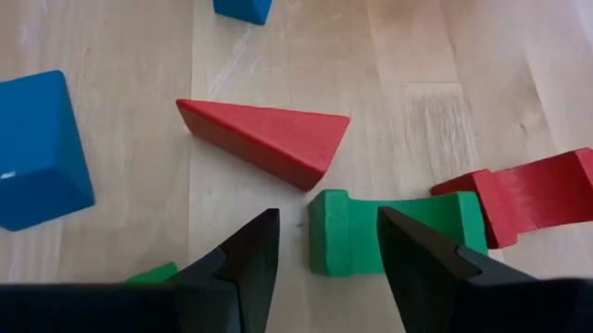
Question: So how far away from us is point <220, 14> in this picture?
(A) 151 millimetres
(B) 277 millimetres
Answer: (A) 151 millimetres

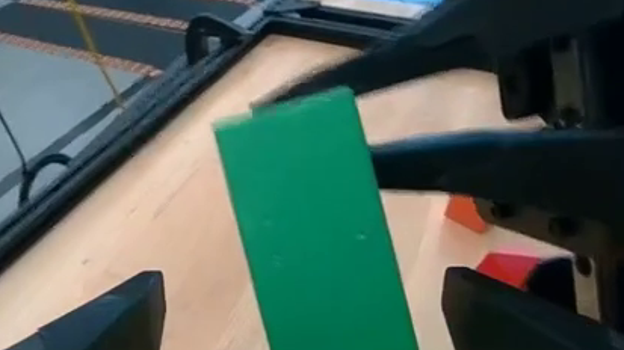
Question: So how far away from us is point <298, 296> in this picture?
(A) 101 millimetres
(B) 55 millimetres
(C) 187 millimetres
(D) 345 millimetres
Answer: (A) 101 millimetres

